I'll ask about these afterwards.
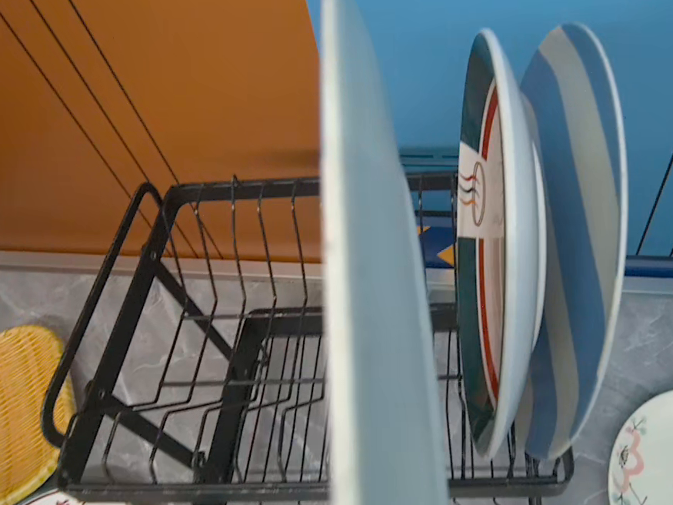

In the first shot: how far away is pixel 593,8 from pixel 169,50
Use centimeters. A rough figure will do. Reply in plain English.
Measured in 3D, the distance from pixel 169,50 to pixel 593,8 is 36 cm.
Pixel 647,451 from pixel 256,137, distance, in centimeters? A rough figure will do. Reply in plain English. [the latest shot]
Going straight from pixel 647,451 to pixel 256,137 covers 47 cm.
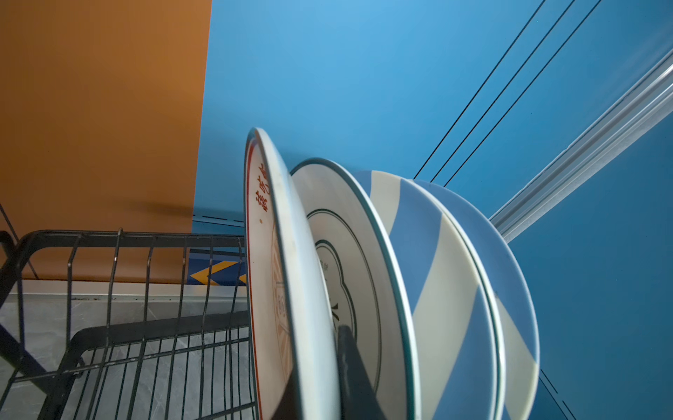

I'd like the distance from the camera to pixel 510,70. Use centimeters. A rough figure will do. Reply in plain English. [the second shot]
From where the picture was taken, pixel 510,70 is about 31 cm away.
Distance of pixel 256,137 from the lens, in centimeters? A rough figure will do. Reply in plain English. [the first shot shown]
By my estimate, pixel 256,137 is 55 cm from the camera.
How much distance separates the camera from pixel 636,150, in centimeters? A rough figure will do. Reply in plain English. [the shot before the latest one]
The distance between the lens and pixel 636,150 is 45 cm.
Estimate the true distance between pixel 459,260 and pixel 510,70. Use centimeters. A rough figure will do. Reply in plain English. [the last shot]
As the crow flies, pixel 459,260 to pixel 510,70 is 31 cm.
